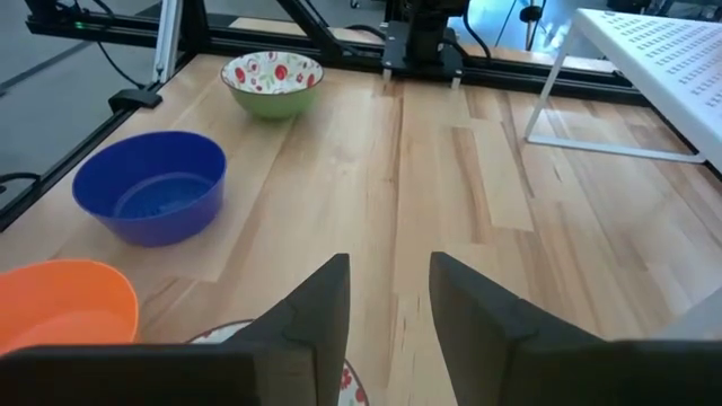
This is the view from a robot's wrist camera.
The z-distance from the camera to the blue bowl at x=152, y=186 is 358 mm.
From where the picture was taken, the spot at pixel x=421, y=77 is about 564 mm away.
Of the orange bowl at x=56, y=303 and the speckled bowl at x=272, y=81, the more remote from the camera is the speckled bowl.
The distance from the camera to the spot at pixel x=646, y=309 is 299 mm.
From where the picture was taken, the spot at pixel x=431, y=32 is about 535 mm away.
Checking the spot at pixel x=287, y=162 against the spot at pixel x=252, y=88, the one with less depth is the spot at pixel x=287, y=162.
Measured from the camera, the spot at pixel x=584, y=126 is 505 mm away.
